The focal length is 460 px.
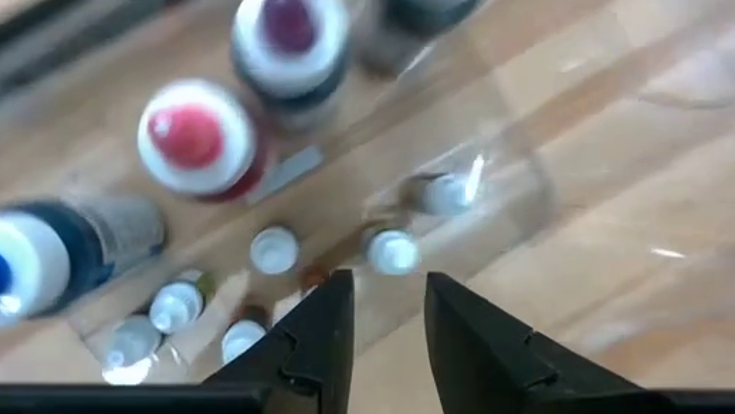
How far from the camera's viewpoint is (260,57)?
11.8 cm

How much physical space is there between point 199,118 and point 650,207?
22.9 cm

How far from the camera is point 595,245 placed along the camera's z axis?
23.7 centimetres

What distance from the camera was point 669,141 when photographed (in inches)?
9.41

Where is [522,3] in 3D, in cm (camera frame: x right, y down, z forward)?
(7.5, -9.8, 22.4)

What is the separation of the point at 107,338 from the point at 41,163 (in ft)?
0.274

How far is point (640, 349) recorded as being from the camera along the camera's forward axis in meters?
0.243

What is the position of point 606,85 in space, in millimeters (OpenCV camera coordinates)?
(119, -61, 233)

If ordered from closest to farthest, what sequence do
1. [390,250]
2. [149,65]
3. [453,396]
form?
[453,396]
[390,250]
[149,65]

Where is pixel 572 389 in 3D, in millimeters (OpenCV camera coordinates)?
(26, 23, 58)

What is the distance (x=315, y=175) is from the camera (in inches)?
8.44

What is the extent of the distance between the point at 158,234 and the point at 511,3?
196 millimetres

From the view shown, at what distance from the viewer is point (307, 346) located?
68 mm

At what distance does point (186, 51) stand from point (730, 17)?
0.270m

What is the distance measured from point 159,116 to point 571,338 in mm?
221

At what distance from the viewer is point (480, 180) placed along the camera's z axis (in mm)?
226

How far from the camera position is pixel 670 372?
9.71 inches

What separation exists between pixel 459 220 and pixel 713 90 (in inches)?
5.94

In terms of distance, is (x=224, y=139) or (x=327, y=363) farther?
(x=224, y=139)

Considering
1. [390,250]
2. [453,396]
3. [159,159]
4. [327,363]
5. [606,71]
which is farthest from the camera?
[606,71]

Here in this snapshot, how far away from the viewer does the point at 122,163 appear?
0.663 ft

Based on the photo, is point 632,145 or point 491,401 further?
point 632,145

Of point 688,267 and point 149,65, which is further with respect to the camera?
point 688,267
